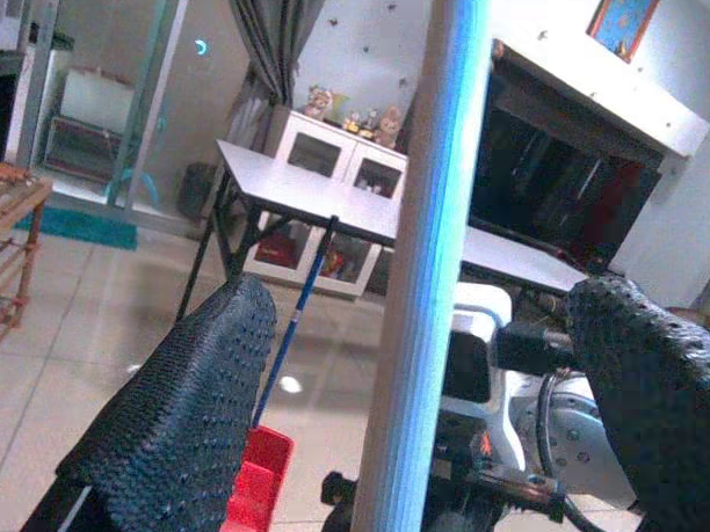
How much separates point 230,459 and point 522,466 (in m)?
0.20

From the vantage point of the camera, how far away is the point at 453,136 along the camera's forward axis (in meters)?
0.08

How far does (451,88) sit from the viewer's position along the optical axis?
0.263 ft

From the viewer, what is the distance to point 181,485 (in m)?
0.06

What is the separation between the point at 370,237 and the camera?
3.635 ft

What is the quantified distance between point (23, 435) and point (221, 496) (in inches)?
49.27

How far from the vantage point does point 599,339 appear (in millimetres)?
87

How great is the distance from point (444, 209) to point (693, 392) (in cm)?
4.5

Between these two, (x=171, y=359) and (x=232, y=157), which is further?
(x=232, y=157)

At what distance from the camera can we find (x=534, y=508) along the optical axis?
0.20 meters

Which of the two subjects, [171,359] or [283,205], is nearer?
[171,359]

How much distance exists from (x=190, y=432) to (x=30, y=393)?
1.32 metres

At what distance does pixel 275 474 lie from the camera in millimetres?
1152

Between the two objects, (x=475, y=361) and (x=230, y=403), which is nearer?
(x=230, y=403)

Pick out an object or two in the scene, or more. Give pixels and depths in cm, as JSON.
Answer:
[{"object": "pole", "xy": [427, 274], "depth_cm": 8.0}]

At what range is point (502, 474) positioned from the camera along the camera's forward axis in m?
0.21

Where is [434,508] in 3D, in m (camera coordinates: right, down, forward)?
(0.033, 0.101, 0.196)

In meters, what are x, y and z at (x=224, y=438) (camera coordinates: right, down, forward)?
(-0.020, 0.027, 0.073)
